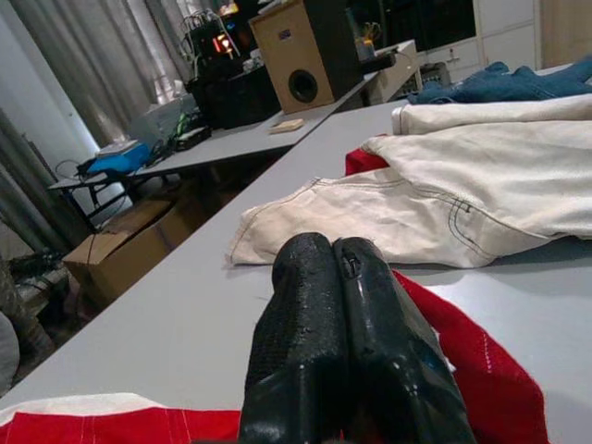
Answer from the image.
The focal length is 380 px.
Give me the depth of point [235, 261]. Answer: About 0.55 m
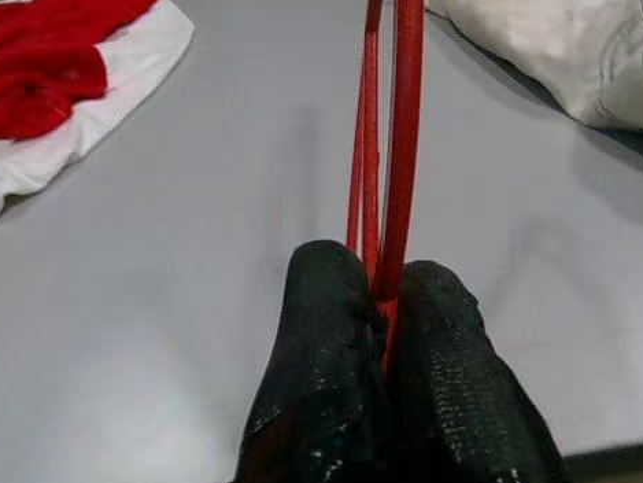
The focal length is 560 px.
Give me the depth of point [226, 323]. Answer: About 0.22 m
